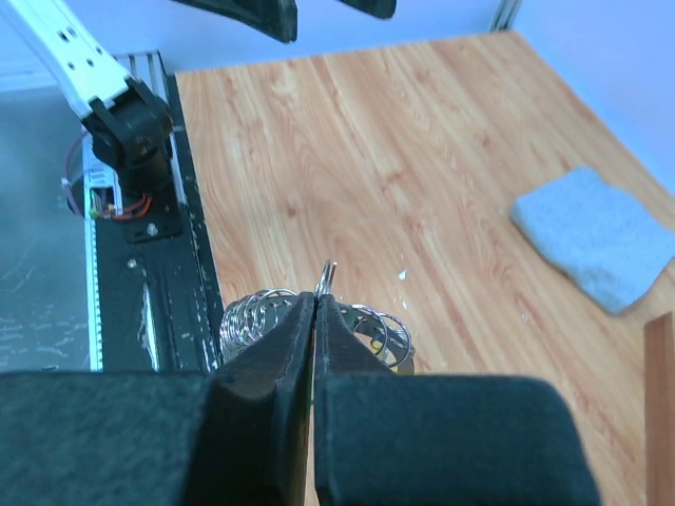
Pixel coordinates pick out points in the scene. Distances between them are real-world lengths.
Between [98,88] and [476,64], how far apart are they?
2.177 feet

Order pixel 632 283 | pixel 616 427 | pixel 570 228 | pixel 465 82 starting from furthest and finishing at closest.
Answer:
pixel 465 82 > pixel 570 228 > pixel 632 283 > pixel 616 427

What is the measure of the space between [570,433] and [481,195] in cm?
62.2

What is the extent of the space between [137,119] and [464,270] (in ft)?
1.425

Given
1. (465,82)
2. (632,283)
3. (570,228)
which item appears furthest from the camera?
(465,82)

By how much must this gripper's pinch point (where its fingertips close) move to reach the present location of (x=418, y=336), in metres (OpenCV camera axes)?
(0.106, 0.083, 0.337)

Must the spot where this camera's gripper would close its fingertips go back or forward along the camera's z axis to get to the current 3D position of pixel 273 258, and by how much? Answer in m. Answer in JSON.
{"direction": "forward", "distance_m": 0.379}

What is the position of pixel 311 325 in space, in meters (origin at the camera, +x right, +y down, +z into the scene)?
(-0.006, 0.021, 0.114)

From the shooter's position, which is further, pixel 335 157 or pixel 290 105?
pixel 290 105

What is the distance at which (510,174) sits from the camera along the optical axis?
2.100ft

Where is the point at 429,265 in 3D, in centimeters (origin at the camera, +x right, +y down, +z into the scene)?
(12.6, 1.9, 54.1)

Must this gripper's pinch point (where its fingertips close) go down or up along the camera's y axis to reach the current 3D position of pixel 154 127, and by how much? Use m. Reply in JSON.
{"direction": "up", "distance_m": 0.160}

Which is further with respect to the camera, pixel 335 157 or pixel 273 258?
pixel 335 157

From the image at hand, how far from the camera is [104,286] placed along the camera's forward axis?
0.486 meters

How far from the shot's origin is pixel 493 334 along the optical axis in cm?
49.5

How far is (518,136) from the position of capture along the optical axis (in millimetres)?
688

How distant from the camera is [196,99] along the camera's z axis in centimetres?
67.9

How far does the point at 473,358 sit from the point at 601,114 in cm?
55.6

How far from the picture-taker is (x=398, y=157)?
64.0 centimetres

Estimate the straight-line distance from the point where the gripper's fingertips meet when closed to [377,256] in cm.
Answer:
39.7

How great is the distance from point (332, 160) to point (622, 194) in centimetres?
43.6

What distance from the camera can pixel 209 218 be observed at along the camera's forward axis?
55.3 centimetres

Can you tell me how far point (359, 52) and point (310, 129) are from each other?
238mm

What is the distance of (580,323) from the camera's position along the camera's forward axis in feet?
1.679

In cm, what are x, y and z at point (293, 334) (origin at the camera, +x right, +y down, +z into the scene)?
(-1.0, 2.1, 10.2)

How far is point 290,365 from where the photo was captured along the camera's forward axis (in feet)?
0.272
